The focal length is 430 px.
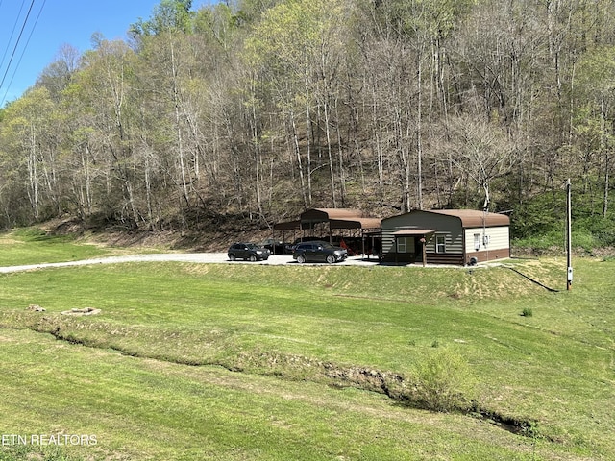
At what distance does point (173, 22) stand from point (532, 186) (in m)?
64.7

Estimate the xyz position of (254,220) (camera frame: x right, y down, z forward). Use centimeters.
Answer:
(-664, -126, 5378)

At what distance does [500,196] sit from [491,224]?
511 inches

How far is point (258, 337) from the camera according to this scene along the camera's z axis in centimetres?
1509

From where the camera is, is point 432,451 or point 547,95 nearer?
point 432,451

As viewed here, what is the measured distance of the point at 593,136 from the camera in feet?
127

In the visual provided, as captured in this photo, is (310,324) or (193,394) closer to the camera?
(193,394)

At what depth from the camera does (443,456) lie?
7312 mm

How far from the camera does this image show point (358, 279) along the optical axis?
97.9 ft

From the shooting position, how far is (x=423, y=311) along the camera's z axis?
22.2 m

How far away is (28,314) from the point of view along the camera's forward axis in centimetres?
1853

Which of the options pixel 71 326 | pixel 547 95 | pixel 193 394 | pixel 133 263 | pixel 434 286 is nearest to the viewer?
pixel 193 394

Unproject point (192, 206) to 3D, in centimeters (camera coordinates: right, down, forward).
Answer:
(-1628, -347, 6122)

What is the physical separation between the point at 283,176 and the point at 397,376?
164ft

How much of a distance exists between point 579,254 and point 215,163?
46234mm

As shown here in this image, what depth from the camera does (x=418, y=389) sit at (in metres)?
10.7

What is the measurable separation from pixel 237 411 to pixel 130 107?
59078mm

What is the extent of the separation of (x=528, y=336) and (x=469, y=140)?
2556 centimetres

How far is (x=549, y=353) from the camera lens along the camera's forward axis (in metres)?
15.6

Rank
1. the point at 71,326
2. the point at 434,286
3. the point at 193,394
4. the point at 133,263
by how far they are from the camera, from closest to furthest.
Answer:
the point at 193,394
the point at 71,326
the point at 434,286
the point at 133,263

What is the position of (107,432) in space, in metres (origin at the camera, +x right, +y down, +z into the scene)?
(-3.66, 3.70, 7.89)

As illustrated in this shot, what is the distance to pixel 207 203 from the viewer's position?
60.4 meters

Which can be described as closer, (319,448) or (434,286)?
(319,448)
